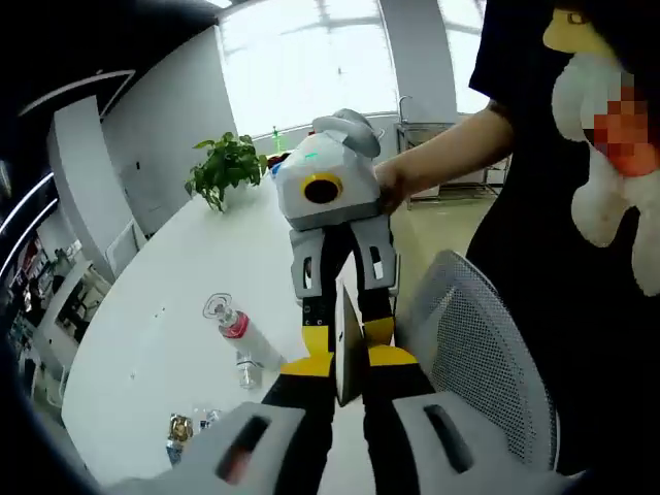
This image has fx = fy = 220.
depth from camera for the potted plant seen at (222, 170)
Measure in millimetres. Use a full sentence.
Relative to the camera, the potted plant seen at (222, 170) sits at a depth of 765 millimetres.
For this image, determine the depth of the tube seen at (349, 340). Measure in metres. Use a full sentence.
In camera coordinates, the tube seen at (349, 340) has a depth of 0.100 metres.
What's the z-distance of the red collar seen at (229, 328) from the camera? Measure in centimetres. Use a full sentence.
Measured from the camera, the red collar seen at (229, 328) is 23.6 centimetres away.
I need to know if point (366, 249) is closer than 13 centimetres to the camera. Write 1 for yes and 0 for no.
0
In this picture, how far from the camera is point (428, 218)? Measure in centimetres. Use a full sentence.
Looking through the camera, point (428, 218) is about 192.6 centimetres away.
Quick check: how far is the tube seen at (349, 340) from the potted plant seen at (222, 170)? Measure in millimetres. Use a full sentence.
The tube seen at (349, 340) and the potted plant seen at (222, 170) sit about 886 millimetres from each other.
